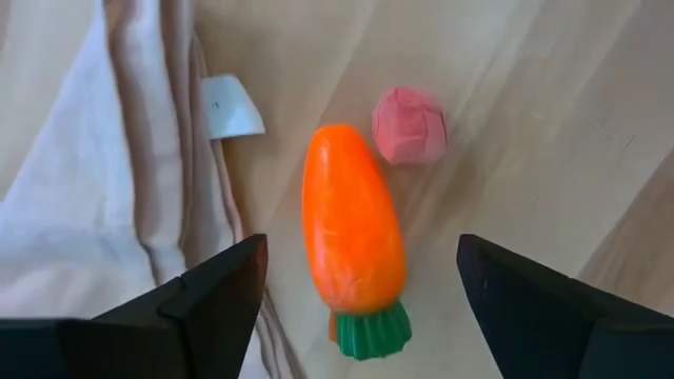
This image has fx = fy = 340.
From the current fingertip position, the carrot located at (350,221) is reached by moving 6 millimetres to the left, 3 millimetres up and 16 millimetres forward.
